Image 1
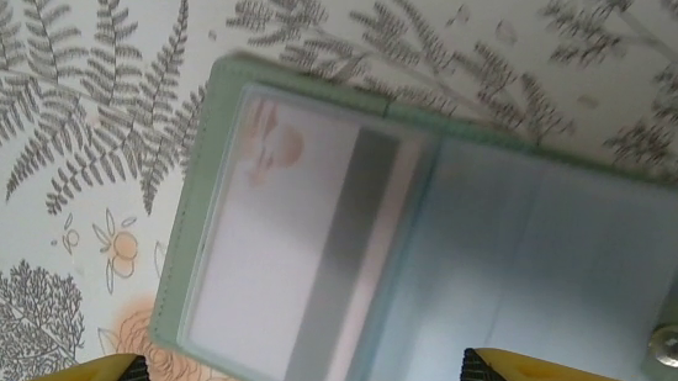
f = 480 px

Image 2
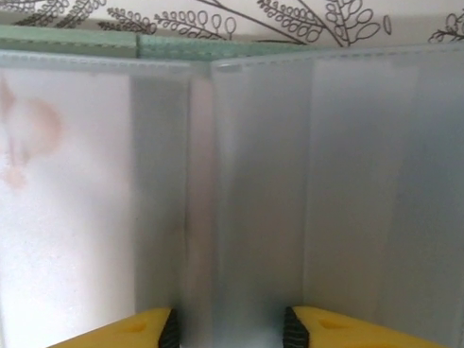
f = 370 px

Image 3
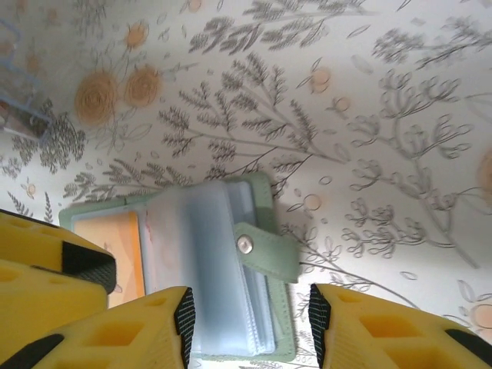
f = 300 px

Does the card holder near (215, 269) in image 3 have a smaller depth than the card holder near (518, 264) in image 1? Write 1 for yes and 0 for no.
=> 0
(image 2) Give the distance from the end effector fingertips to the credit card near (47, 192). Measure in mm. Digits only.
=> 56
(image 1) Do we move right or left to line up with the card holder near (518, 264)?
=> right
